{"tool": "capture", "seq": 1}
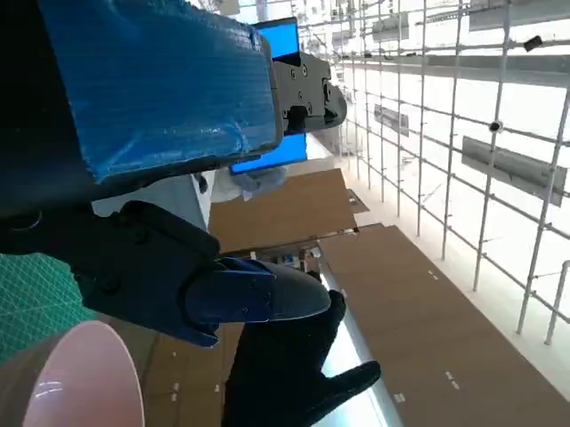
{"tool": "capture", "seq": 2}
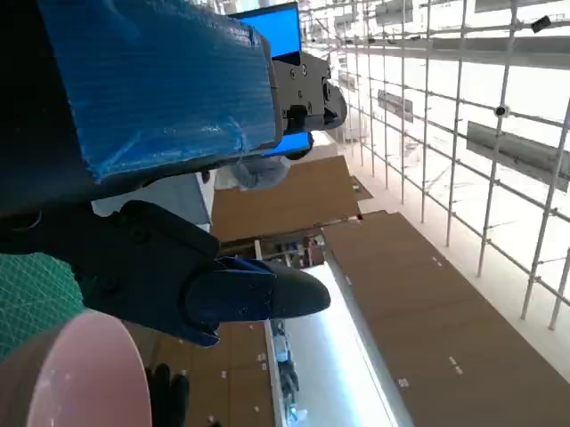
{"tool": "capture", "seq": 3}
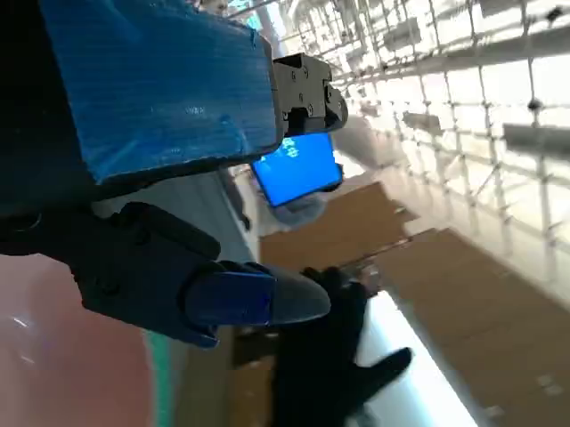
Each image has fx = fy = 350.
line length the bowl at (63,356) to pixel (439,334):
2.6 m
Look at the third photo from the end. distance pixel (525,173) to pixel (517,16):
1.1 m
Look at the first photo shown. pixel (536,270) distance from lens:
2.7 m
